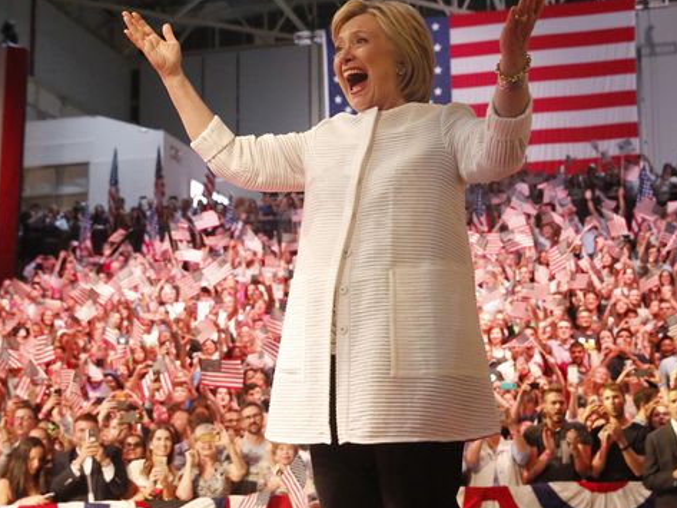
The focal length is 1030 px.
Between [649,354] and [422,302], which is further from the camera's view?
[649,354]

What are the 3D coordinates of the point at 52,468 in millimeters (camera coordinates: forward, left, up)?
(7159, 1933, -1452)

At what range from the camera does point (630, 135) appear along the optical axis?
48.3ft

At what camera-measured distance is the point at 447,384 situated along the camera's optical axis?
60.4 inches

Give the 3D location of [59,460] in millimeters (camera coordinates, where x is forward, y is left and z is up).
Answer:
(7202, 1897, -1403)

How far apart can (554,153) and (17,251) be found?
7.92m

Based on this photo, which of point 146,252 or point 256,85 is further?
point 256,85

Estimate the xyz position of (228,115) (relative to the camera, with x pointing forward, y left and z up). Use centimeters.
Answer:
(2471, 263, 332)

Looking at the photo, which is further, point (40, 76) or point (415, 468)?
point (40, 76)

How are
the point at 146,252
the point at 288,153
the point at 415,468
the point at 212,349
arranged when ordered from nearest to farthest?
1. the point at 415,468
2. the point at 288,153
3. the point at 212,349
4. the point at 146,252

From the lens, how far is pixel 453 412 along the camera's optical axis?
1.53 meters

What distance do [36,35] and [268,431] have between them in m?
21.4

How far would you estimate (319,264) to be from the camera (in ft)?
5.39

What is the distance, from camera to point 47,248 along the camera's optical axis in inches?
608

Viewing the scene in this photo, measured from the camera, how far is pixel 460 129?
1.68 m

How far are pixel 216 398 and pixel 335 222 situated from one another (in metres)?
6.35

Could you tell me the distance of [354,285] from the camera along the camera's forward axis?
1.59 m

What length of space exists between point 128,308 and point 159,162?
7.90 metres

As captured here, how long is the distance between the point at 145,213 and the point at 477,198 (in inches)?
206

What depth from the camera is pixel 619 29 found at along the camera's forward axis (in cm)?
1506

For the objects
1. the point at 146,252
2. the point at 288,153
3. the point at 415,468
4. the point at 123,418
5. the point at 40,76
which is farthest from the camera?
the point at 40,76

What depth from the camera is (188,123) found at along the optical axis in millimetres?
1918

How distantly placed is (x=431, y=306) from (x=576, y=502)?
4549 mm
